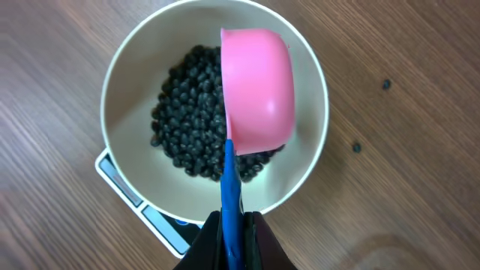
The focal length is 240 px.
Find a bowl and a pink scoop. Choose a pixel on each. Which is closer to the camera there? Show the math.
Bowl: at (185, 25), depth ~ 20.0 cm
Pink scoop: at (257, 76), depth ~ 12.7 cm
Depths: 12.7 < 20.0
Closer: pink scoop
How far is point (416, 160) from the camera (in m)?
0.261
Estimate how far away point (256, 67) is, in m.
0.128
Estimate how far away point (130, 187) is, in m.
0.180
